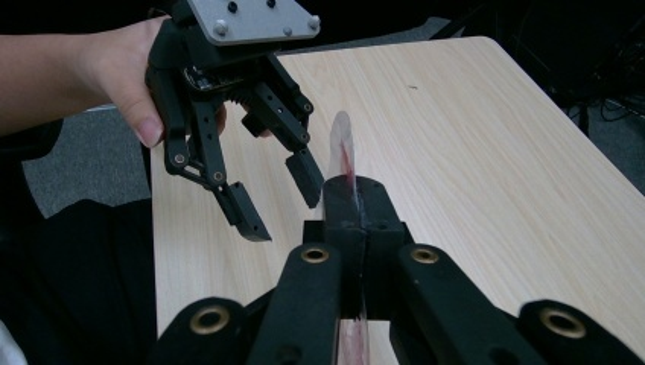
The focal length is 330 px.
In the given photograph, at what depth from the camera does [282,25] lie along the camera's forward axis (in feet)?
0.536

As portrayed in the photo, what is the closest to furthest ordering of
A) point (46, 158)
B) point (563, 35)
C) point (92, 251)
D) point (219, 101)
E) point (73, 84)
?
1. point (219, 101)
2. point (73, 84)
3. point (92, 251)
4. point (46, 158)
5. point (563, 35)

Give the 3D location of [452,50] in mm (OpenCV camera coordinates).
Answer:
(227, -228, 571)

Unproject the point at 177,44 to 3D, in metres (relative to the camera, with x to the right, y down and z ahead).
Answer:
(-0.080, -0.076, 0.181)

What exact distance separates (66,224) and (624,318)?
24.88 inches

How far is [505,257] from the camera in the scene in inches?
14.35

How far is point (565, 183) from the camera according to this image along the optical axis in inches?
17.02

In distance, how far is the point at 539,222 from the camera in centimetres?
39.4

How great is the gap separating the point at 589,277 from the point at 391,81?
35.4 centimetres

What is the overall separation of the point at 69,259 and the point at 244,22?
368 millimetres

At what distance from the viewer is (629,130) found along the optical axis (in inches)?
56.49

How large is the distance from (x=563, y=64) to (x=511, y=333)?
5.493 ft

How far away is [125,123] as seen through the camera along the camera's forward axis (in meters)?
1.182

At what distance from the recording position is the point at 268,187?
383mm

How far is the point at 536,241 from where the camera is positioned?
380 mm

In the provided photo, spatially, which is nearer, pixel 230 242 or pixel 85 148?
pixel 230 242

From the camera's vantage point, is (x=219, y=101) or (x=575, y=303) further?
(x=575, y=303)

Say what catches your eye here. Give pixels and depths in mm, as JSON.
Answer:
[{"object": "pouch", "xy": [346, 161], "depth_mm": 112}]
